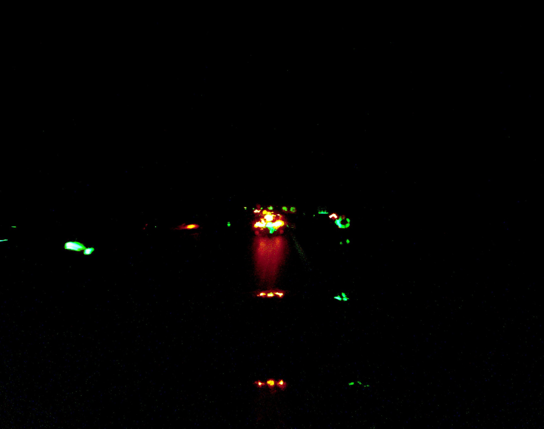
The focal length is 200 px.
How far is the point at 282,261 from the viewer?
6.83 metres

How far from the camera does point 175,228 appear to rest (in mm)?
8388

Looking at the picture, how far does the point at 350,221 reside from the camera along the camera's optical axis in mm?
18222

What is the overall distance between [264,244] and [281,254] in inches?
113

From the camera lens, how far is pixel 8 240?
321 cm

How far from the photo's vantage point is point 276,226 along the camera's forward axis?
1447 cm

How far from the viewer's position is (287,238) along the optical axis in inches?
516

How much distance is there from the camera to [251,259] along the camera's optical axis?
277 inches

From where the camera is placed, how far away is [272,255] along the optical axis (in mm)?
7515

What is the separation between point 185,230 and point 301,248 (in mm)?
5284

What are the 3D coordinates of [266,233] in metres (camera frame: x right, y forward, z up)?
(-0.63, 14.41, -1.40)

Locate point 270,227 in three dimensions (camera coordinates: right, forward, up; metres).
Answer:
(-0.35, 14.50, -1.00)

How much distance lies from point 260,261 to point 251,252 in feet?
5.49

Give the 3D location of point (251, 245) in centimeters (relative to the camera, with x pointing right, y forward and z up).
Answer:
(-126, 1041, -161)

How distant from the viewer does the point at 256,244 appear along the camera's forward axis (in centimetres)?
1070
